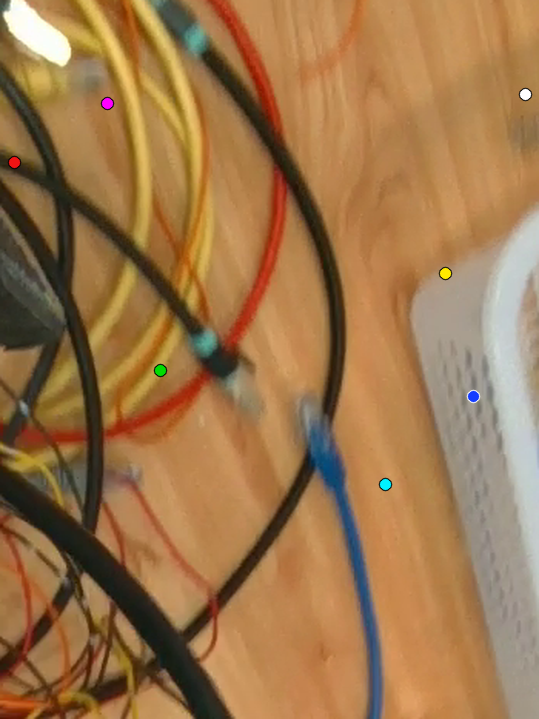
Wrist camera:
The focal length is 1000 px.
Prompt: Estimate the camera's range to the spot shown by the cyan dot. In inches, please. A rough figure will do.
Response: 18 inches

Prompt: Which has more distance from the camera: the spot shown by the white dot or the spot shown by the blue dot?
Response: the spot shown by the white dot

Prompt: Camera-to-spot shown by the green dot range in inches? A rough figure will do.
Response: 16 inches

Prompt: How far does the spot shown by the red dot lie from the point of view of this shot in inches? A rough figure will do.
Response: 14 inches

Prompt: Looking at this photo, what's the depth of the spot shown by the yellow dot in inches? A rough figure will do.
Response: 17 inches

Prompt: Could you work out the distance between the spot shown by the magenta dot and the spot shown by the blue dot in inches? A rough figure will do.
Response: 7 inches

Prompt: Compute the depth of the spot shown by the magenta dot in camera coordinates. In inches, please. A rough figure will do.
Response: 15 inches

